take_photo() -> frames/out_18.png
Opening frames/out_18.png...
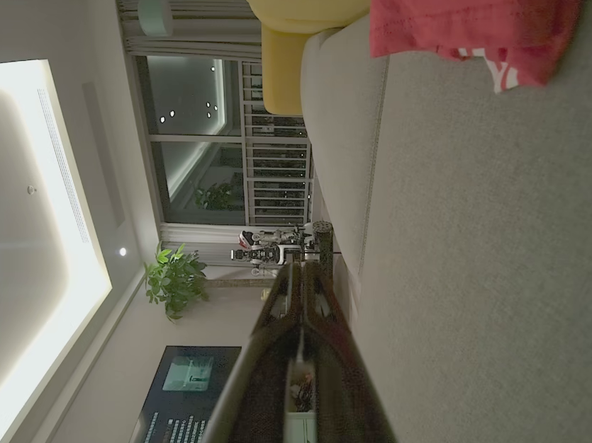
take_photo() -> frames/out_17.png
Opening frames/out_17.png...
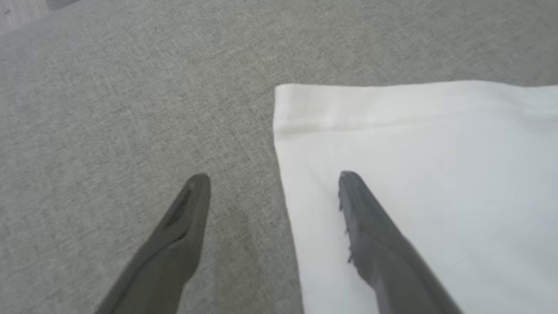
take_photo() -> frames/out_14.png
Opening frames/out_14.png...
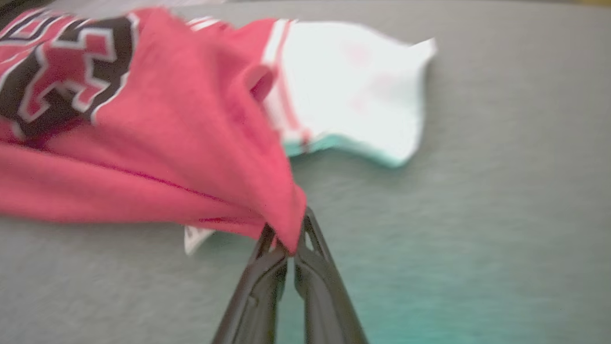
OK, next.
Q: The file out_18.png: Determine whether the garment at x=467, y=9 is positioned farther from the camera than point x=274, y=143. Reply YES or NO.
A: NO
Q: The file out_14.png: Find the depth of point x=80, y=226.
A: approx. 0.15 m
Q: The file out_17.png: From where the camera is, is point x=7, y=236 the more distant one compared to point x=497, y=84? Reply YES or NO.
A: NO
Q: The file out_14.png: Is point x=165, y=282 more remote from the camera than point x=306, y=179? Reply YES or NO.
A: NO
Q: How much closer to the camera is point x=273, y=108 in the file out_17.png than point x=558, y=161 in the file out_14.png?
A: 0.05 m
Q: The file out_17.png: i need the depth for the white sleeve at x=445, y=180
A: approx. 0.11 m
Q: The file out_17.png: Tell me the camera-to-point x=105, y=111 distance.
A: approx. 0.12 m
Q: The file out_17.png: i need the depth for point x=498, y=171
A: approx. 0.11 m
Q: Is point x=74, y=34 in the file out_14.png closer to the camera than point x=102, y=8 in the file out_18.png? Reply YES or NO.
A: YES
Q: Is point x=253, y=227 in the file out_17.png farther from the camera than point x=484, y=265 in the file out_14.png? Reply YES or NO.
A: NO
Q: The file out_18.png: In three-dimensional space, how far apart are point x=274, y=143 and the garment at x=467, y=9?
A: approx. 3.95 m
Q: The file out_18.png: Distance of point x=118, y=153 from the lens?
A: approx. 3.56 m
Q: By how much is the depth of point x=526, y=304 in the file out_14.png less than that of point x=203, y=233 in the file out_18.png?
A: 4.10 m
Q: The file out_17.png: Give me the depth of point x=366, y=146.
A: approx. 0.12 m
